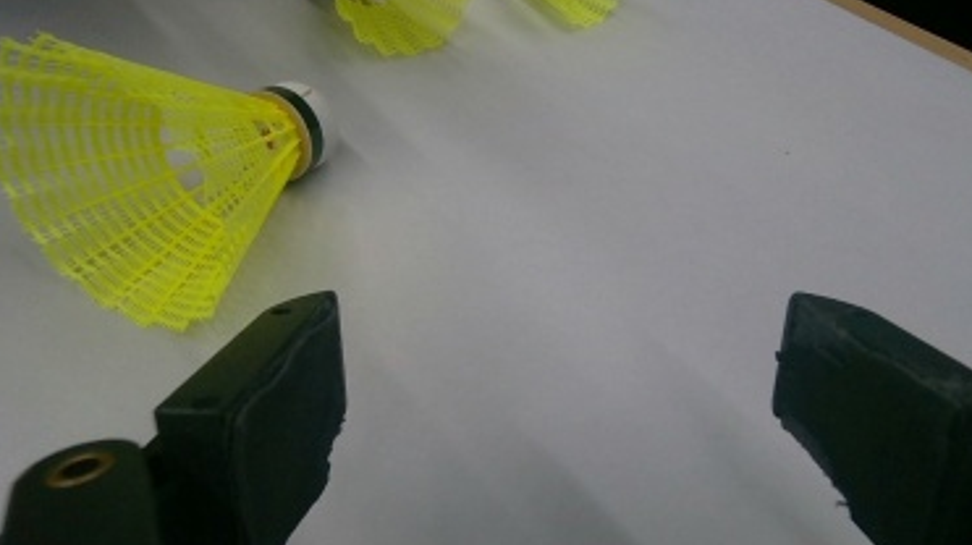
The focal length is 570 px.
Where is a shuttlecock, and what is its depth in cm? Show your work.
Location: (145, 161)
Opposite edges: (118, 308), (164, 72)
Size in pixels = sqrt((164 - 118)**2 + (308 - 72)**2) = 240 px
Actual size ~ 5.9 cm
Distance = focal length * actual size / size in pixels = 570 * 5.9 / 240 = 14.0 cm
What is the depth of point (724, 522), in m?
0.128
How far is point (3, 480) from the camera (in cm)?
11.1
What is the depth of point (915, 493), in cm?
6.8
